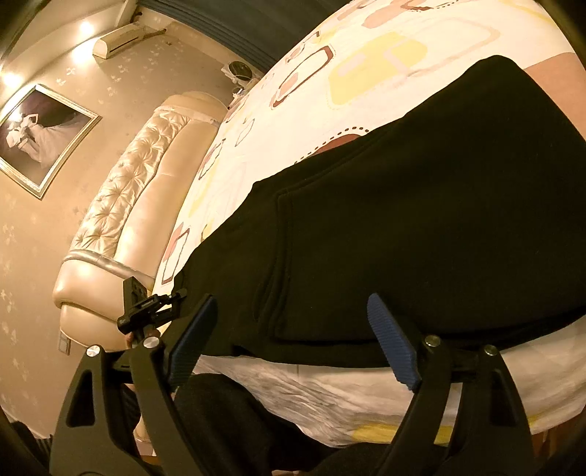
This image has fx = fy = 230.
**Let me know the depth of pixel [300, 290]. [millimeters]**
roughly 172 mm

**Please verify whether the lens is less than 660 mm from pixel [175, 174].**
no

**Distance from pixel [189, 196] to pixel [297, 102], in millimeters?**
roughly 884 mm

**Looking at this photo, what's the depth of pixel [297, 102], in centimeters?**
roughly 42.1 cm

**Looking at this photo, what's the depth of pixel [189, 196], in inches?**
roughly 43.3 in

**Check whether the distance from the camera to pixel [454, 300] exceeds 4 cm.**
yes

